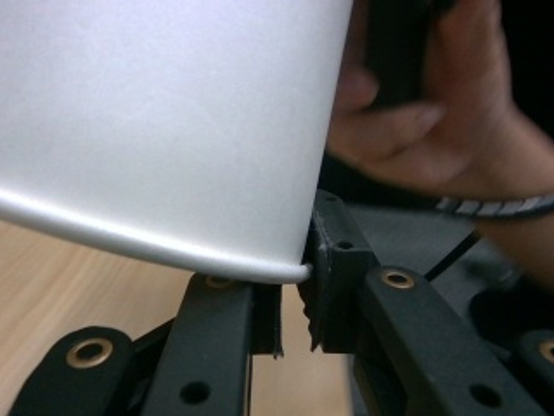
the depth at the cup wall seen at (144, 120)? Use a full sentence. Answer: From the viewpoint of this photo, the cup wall seen at (144, 120) is 6.3 cm away.
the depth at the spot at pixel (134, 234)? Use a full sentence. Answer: From the viewpoint of this photo, the spot at pixel (134, 234) is 6.1 cm away.
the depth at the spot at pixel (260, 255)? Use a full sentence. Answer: From the viewpoint of this photo, the spot at pixel (260, 255) is 7.3 cm away.
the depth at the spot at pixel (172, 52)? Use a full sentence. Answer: From the viewpoint of this photo, the spot at pixel (172, 52) is 6.4 cm away.
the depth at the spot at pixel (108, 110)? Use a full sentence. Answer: From the viewpoint of this photo, the spot at pixel (108, 110) is 6.1 cm away.
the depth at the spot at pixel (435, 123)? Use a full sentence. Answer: From the viewpoint of this photo, the spot at pixel (435, 123) is 16.7 cm away.
